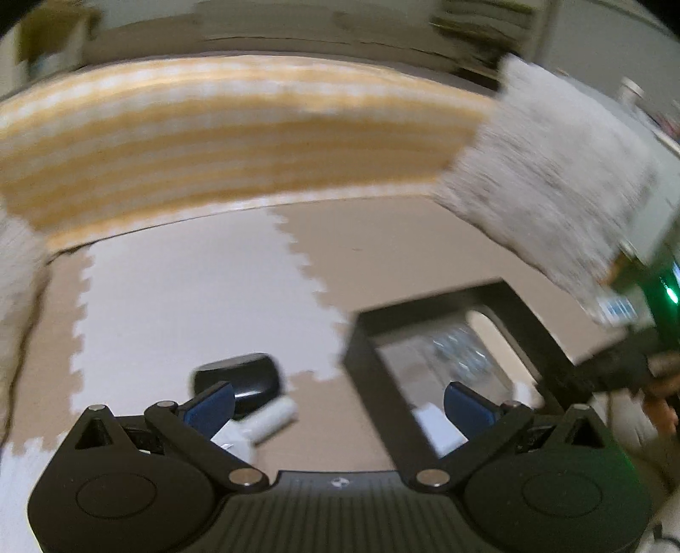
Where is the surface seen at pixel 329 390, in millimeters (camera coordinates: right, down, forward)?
(-9, 74, 284)

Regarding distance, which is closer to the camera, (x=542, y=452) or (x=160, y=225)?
(x=542, y=452)

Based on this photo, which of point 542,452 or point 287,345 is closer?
point 542,452

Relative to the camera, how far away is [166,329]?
0.967 feet

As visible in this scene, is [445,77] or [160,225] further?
[445,77]

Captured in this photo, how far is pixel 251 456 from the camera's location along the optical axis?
0.21 m

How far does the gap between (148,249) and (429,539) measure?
0.44 m

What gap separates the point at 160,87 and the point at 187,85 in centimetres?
3.2

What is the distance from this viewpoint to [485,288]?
0.33 meters

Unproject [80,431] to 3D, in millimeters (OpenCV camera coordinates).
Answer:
(-77, 36, 66)

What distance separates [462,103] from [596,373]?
0.48 m

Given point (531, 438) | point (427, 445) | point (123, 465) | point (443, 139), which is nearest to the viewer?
point (123, 465)

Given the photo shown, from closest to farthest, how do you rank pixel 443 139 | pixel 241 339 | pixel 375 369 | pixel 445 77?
pixel 375 369, pixel 241 339, pixel 443 139, pixel 445 77

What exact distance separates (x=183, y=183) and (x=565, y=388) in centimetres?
52.4

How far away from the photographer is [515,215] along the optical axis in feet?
1.54

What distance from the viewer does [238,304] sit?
0.33 m

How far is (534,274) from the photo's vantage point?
484 mm

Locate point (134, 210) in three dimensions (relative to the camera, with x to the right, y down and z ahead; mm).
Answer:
(-297, -144, 374)

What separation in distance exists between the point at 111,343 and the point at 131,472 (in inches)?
11.32

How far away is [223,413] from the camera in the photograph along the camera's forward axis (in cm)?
12.5

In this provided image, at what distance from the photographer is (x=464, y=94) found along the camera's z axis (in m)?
0.45

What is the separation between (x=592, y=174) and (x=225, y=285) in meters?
0.58

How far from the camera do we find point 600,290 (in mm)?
528
